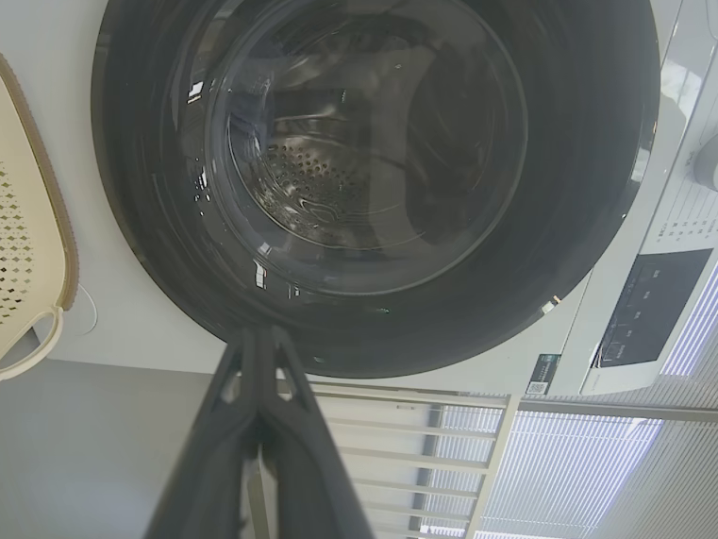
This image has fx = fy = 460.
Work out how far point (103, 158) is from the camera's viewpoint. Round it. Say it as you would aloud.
Thirty-seven centimetres
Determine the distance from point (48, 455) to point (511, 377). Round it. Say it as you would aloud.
Sixty-seven centimetres
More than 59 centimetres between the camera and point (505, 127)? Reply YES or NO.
NO
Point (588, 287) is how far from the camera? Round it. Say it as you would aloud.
Fifty centimetres
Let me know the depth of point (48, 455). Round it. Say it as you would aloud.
Sixty-four centimetres
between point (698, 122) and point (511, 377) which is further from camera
Point (511, 377)
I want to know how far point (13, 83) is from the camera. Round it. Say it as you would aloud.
Thirty-five centimetres
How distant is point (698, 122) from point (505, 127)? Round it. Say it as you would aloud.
Fifteen centimetres
